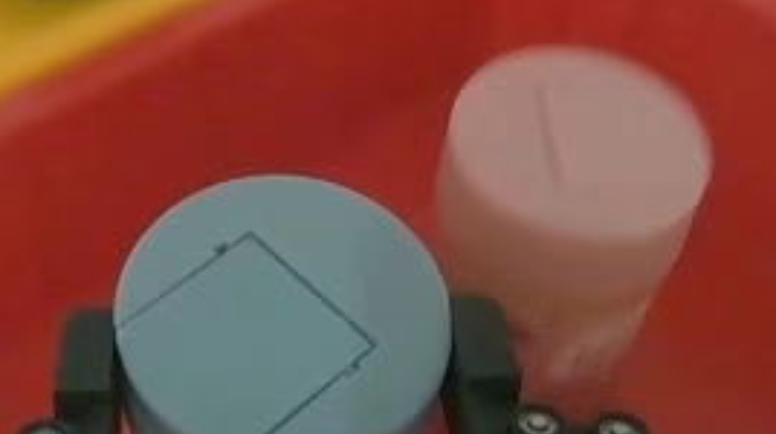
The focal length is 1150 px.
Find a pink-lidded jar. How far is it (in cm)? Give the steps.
Pixel: (571, 177)
Opposite edges: (442, 171), (670, 265)
Size in the image = sqrt((670 - 442)^2 + (265 - 171)^2) = 247 px
Physical size ≈ 4.5 cm
Depth = focal length * physical size / size in the image = 1150 * 4.5 / 247 = 21.0 cm
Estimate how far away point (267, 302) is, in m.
0.172
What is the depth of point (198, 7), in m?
0.268
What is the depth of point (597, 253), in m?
0.207
